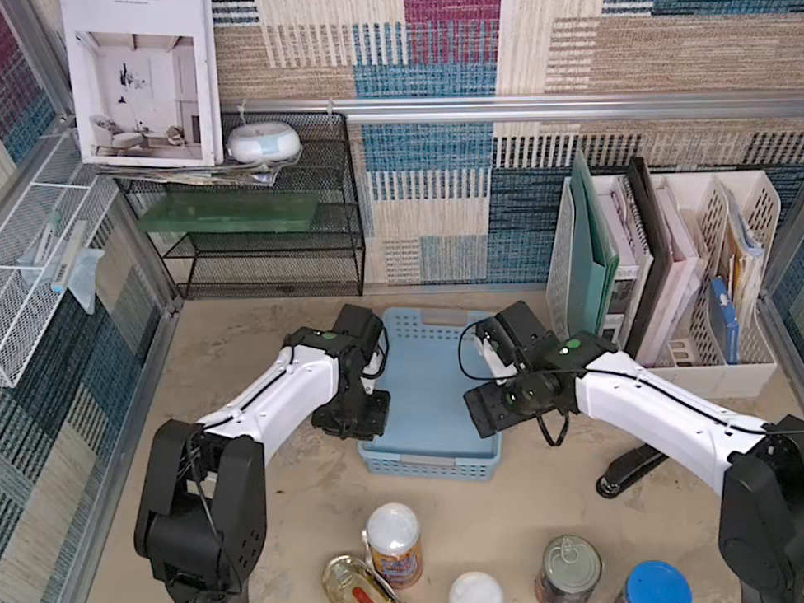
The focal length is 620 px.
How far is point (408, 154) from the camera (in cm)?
104.9
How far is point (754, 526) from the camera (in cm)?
49.7
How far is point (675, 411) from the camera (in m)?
0.569
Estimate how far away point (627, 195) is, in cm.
96.1
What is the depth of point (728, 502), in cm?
50.6
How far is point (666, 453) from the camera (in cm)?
58.0
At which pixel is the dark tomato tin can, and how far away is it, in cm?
(572, 568), 78.4 cm
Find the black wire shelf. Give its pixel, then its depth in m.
(272, 220), 0.957 m
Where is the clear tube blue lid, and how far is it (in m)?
(656, 596), 0.662 m
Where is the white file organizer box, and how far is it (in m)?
(680, 264), 0.838 m
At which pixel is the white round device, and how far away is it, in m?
(253, 142), 0.878 m
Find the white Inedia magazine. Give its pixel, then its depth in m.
(146, 71), 0.794 m
